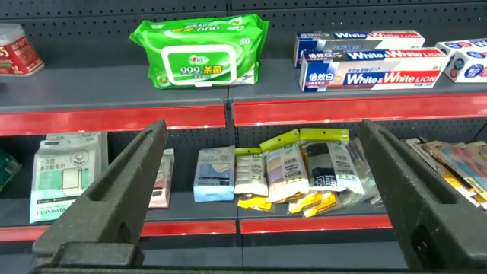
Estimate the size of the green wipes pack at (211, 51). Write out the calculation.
Physical span ≈ 18.5 cm
Edge pixels: (147, 55), (262, 48)
Span in the image = √((262 − 147)² + (55 − 48)²) = 115 px
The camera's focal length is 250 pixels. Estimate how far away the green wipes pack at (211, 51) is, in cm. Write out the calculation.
Distance = focal length × physical span ÷ span in the image = 250 × 18.5 ÷ 115 = 40.2 cm
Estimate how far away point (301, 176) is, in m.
0.72
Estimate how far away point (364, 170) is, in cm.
74.9
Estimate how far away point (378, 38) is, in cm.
45.5
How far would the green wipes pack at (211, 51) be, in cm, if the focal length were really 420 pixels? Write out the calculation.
Distance = focal length × physical span ÷ span in the image = 420 × 18.5 ÷ 115 = 67.6 cm
